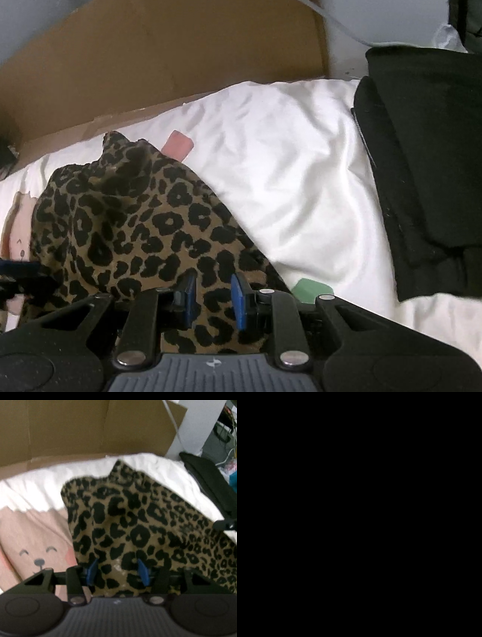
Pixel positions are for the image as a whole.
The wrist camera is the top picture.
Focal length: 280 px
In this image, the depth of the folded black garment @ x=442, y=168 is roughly 174 millimeters.
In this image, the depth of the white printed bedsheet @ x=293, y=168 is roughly 248 millimeters.
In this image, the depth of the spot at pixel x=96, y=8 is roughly 301 millimeters.
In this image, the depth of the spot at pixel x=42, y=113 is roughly 493 millimeters.
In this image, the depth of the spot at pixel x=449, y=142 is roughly 180 millimeters.
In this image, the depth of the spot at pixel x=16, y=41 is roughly 367 millimeters.
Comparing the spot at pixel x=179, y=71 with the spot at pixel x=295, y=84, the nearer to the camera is the spot at pixel x=295, y=84.
